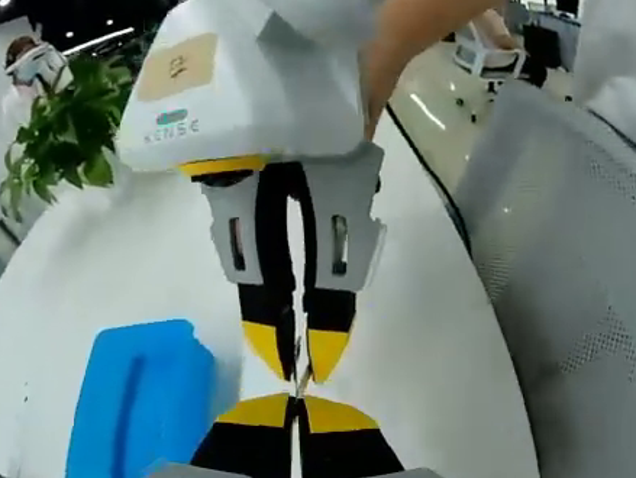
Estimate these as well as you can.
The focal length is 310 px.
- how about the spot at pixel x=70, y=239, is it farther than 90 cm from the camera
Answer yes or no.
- No.
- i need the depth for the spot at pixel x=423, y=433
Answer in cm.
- 17.1 cm.
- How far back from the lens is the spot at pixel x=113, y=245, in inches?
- 17.7 in.
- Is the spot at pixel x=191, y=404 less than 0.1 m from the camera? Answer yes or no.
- No.
